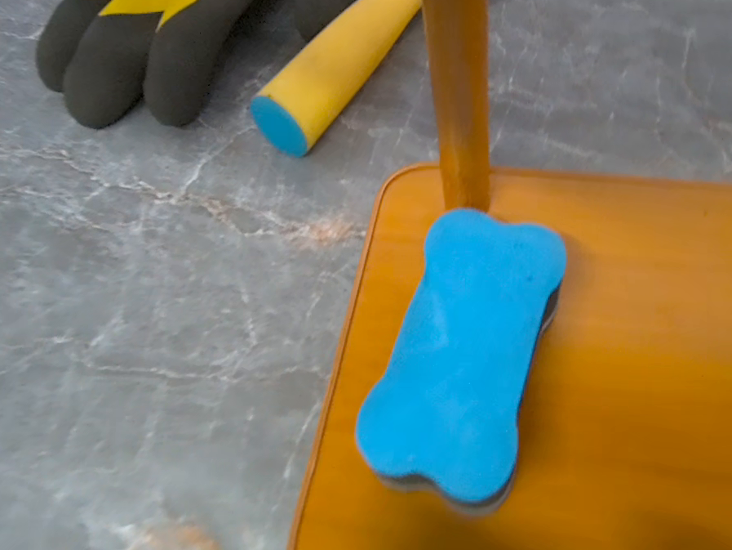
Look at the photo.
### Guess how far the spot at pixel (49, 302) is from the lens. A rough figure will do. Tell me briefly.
The spot at pixel (49, 302) is at a depth of 0.20 metres.

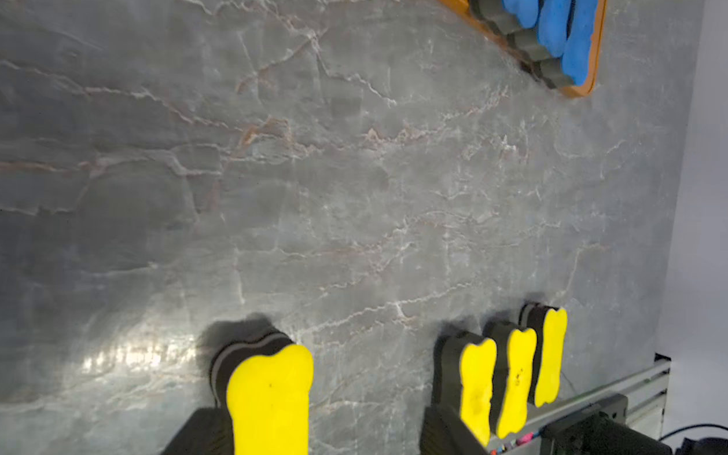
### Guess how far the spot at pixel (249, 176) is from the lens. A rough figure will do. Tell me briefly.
The spot at pixel (249, 176) is at a depth of 0.16 metres.

